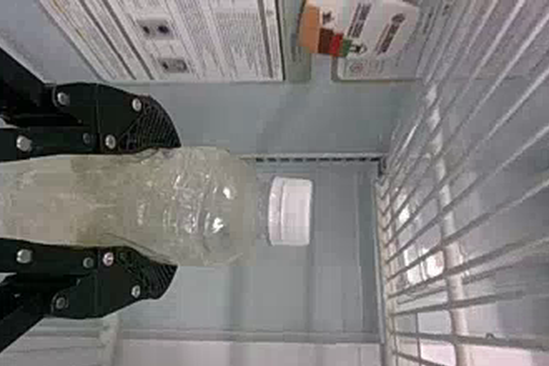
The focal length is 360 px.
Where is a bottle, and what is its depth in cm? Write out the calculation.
Position in the image: (178, 203)
Edges: (153, 150), (153, 258)
Span in the image = 258 - 150 = 108 px
True span ~ 4.5 cm
Depth = focal length * true span / span in the image = 360 * 4.5 / 108 = 15.0 cm
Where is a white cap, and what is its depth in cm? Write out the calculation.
Position in the image: (290, 190)
Edges: (290, 178), (290, 245)
Span in the image = 245 - 178 = 67 px
True span ~ 2.9 cm
Depth = focal length * true span / span in the image = 360 * 2.9 / 67 = 15.6 cm
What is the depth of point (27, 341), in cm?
25.6
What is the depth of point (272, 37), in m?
0.236
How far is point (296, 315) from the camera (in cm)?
37.8
